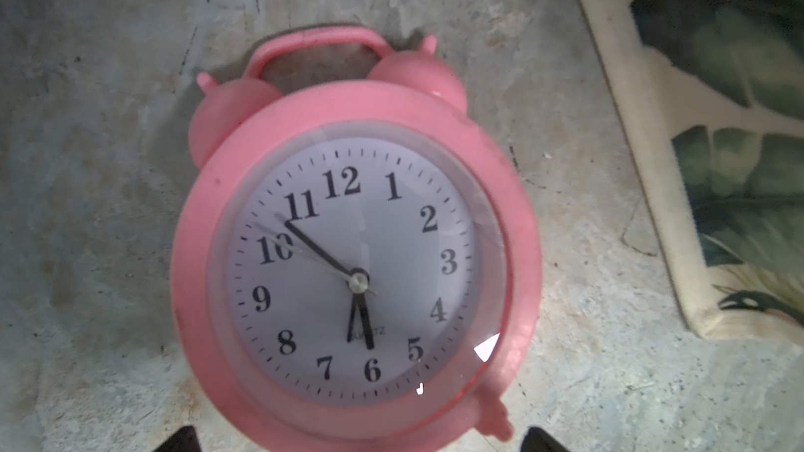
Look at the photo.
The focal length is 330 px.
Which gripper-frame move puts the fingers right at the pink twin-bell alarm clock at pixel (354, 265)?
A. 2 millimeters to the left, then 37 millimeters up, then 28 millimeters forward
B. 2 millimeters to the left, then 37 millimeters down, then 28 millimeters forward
A. 2 millimeters to the left, then 37 millimeters up, then 28 millimeters forward
